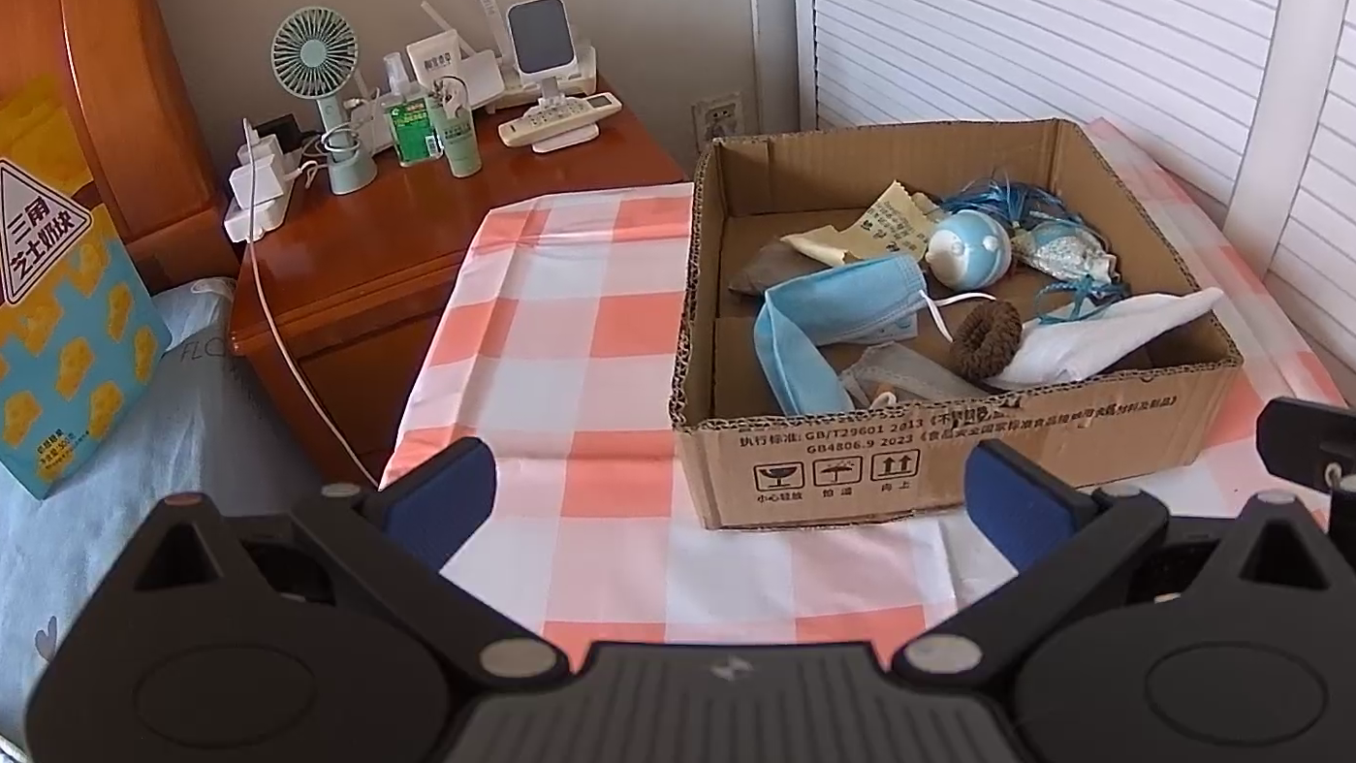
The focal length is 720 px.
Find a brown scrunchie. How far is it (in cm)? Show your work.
Location: (987, 335)
Edge pixels: (957, 374), (1015, 307)
Span in pixels = √((1015 − 957)² + (374 − 307)²) = 89 px
Physical span ≈ 4.4 cm
Distance = focal length × physical span ÷ span in pixels = 720 × 4.4 ÷ 89 = 35.6 cm
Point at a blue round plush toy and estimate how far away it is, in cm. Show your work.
Location: (972, 248)
Edge pixels: (968, 211), (968, 292)
Span in pixels = 292 − 211 = 81 px
Physical span ≈ 4.5 cm
Distance = focal length × physical span ÷ span in pixels = 720 × 4.5 ÷ 81 = 40.0 cm
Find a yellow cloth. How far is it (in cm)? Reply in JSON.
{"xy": [885, 229], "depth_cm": 46.1}
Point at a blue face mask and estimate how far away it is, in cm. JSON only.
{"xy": [836, 306], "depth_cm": 36.0}
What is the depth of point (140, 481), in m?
0.44
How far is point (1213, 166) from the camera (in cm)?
49.7
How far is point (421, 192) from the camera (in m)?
0.71
